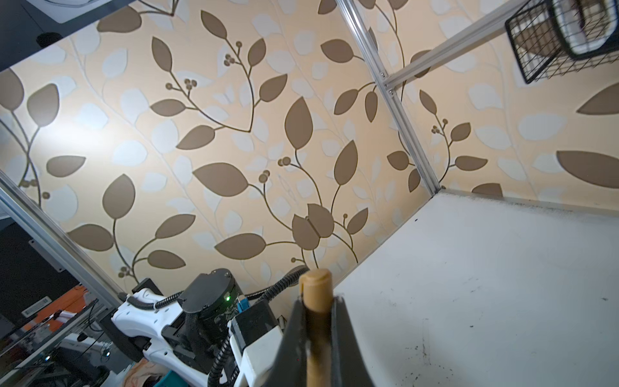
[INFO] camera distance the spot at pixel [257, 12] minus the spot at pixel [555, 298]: 11 inches.
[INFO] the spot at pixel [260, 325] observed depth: 7 inches.
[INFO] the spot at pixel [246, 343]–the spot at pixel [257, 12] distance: 31 inches.
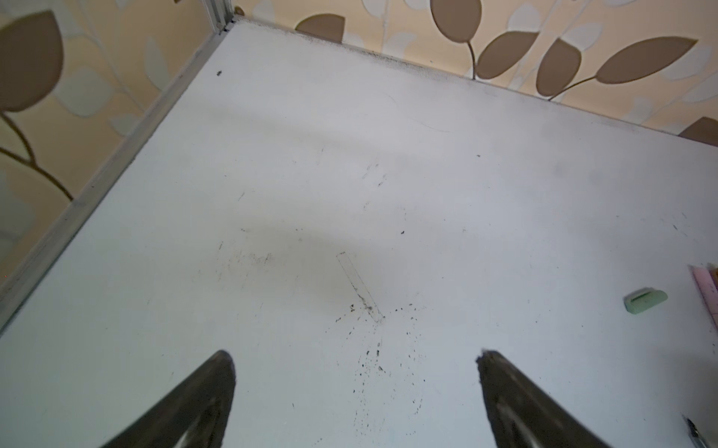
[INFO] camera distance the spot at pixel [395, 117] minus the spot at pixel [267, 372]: 7 inches.
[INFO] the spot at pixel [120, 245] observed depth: 11 inches.
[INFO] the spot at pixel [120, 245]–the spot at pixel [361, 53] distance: 18 inches.
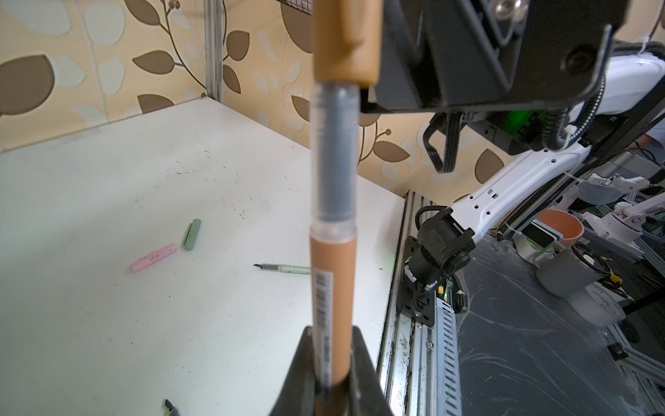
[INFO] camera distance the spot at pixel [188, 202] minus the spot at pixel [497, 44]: 15 inches.
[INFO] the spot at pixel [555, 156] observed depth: 13 inches.
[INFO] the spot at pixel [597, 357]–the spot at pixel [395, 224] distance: 19 inches.
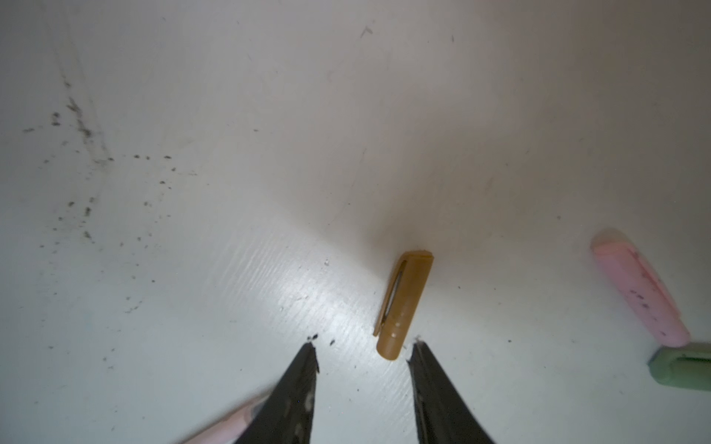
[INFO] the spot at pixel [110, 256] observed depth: 6 inches.
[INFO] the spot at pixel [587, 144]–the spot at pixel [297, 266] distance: 6 inches.
